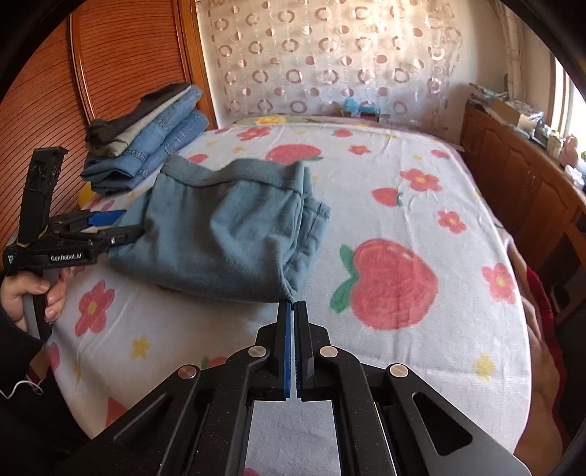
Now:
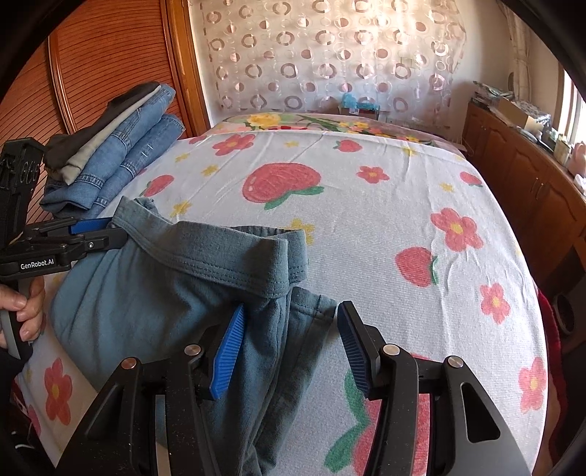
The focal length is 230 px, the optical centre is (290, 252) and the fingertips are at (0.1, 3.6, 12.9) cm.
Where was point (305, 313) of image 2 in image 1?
[312, 210]
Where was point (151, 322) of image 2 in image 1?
[204, 229]
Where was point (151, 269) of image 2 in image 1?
[203, 196]
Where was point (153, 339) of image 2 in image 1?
[203, 238]
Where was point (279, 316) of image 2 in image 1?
[296, 205]
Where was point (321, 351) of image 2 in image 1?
[322, 231]
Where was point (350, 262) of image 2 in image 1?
[341, 193]
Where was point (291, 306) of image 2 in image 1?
[304, 205]
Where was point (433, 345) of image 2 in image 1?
[400, 236]
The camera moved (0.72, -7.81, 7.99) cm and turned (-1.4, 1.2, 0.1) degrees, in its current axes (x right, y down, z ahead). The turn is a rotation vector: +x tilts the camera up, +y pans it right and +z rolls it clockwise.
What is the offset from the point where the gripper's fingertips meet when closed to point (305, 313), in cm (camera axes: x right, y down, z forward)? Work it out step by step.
Same point in image 1: (312, 210)
Lens distortion: small
Without the rotation = (312, 210) rotated by (1.4, -1.2, -0.1) degrees = (307, 204)
Parallax in y = 204 - 313 = -109 px
Pixels from centre = 204 - 252 = -48 px
Depth = (focal length · move down - pixels from centre · move ahead) / parallax = (230 · (-7.81) - (-48) · 7.99) / (-109) = (-1796.3 - (-383.52)) / (-109) = -1412.78 / (-109) = 13.0 cm
Right of the camera ≈ 0.9 cm
Down from the camera ≈ 3.6 cm
From the fingertips = (right, down, depth) - fingertips = (0.9, 3.6, 13.0) - (0.1, 3.6, 12.9) = (0.8, 0.0, 0.1) cm
Is that point where the fingertips would close? yes
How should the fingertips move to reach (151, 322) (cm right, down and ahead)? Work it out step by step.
Same point in image 1: (204, 229)
Lens distortion: too large to triangulate
Estimated depth ≈ 11.9 cm
Right of the camera ≈ -8.6 cm
Down from the camera ≈ 4.4 cm
From the fingertips = (right, down, depth) - fingertips = (-8.6, 4.4, 11.9) - (0.1, 3.6, 12.9) = (-8.7, 0.8, -1.0) cm
Is that point where the fingertips would close? no
